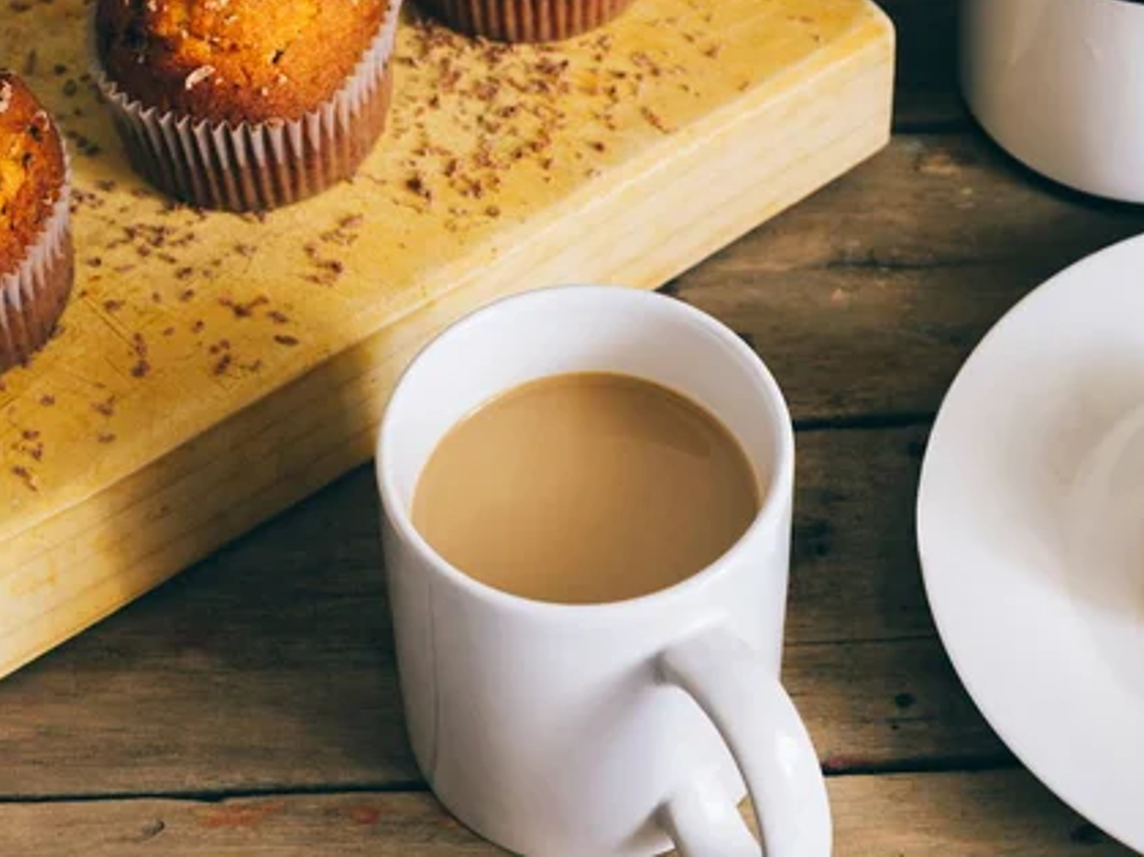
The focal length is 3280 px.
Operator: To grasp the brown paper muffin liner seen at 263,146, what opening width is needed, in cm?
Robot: 6 centimetres.
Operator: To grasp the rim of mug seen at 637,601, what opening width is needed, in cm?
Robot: 8 centimetres.
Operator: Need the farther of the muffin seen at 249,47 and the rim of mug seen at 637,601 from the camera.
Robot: The muffin.
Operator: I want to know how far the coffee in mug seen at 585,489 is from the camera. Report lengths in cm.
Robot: 63 centimetres.
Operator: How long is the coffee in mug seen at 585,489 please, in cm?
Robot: 6 centimetres.
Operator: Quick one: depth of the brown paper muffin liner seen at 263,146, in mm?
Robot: 698 millimetres.
